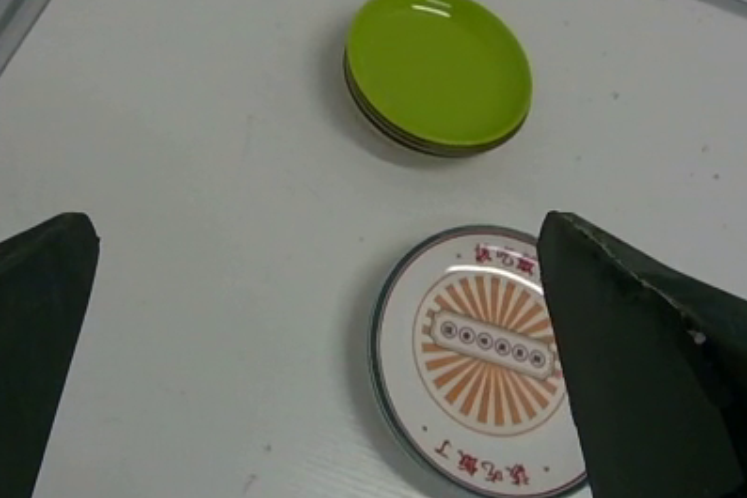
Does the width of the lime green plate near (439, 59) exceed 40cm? No
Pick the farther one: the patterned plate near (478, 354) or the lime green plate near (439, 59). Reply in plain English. As for the patterned plate near (478, 354) and the lime green plate near (439, 59), the farther away is the lime green plate.
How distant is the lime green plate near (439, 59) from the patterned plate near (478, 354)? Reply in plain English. Measured point to point, the patterned plate near (478, 354) and the lime green plate near (439, 59) are 22.8cm apart.
